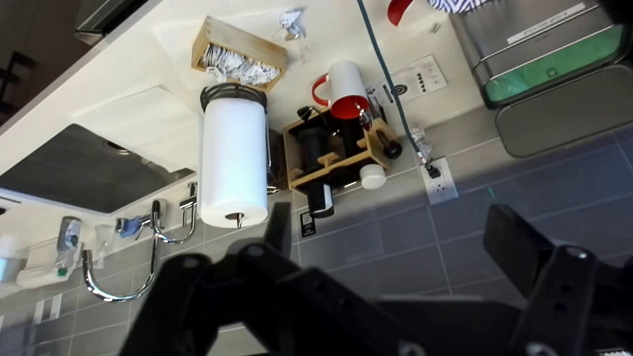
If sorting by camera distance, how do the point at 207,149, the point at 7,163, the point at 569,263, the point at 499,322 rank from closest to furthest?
the point at 499,322
the point at 569,263
the point at 207,149
the point at 7,163

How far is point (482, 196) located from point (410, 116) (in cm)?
28.1

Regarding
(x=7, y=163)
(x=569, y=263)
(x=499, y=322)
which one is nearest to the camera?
(x=499, y=322)

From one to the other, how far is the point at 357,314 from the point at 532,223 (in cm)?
83.0

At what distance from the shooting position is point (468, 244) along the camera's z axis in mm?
829

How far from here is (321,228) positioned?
1.047 m

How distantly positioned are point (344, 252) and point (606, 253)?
562mm

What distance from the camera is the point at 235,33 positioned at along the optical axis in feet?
2.348

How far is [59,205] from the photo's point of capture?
4.528 feet

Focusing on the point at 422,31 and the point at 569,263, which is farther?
the point at 422,31

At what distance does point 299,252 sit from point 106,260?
1030mm

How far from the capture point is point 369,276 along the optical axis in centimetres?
92.9

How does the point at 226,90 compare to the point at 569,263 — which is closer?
the point at 569,263

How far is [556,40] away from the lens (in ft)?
2.116

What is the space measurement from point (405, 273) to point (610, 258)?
400 millimetres

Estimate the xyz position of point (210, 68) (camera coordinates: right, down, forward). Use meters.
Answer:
(-0.214, -0.221, 0.721)

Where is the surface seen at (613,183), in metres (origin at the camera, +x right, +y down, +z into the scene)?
(0.587, 0.008, 0.723)

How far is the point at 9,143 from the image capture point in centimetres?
98.7

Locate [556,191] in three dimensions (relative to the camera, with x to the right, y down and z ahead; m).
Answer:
(0.504, 0.026, 0.770)

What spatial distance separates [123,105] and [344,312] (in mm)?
972

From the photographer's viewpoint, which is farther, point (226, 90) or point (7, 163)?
point (7, 163)

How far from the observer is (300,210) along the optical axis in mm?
1105

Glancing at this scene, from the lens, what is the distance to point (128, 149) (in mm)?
1074
